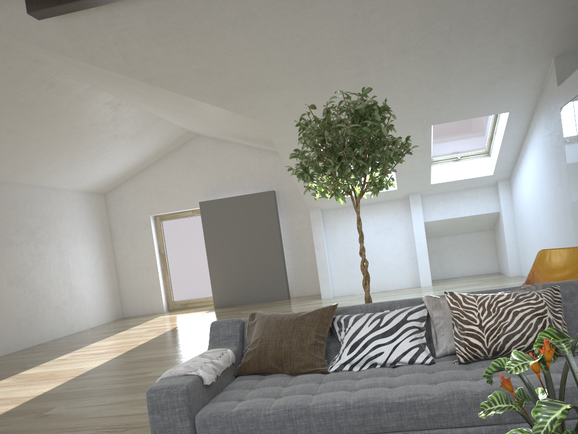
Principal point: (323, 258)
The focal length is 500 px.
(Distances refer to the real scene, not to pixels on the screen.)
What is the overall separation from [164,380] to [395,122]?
5.49 m

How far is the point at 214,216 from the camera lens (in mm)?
10393

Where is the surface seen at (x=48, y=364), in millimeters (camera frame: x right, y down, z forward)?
(-3540, 1356, 6440)

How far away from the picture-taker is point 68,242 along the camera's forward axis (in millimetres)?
9673

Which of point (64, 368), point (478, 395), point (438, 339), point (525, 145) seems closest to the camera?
point (478, 395)

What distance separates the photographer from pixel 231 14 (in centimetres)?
497

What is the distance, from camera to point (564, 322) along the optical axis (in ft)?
7.76

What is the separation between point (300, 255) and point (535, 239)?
4.67 m

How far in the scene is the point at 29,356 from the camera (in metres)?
7.35

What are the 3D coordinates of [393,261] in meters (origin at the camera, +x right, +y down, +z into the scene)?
(1.31, 0.06, 9.35)

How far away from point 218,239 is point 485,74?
20.5ft

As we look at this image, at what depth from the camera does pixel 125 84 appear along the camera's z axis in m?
6.28

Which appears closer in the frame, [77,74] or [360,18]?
[360,18]

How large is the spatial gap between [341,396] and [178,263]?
9578 mm

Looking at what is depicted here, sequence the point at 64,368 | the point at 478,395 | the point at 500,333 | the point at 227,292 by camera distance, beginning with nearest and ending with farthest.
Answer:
the point at 478,395
the point at 500,333
the point at 64,368
the point at 227,292

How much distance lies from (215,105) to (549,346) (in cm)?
585

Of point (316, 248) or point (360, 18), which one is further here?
point (316, 248)

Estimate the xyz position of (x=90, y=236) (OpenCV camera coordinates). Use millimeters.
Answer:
(-4831, -458, 10383)

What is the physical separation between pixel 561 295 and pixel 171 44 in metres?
4.60

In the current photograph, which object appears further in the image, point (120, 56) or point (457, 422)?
point (120, 56)

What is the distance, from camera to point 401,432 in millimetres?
2067

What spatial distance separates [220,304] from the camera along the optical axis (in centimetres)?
1047

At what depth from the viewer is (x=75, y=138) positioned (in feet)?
26.8
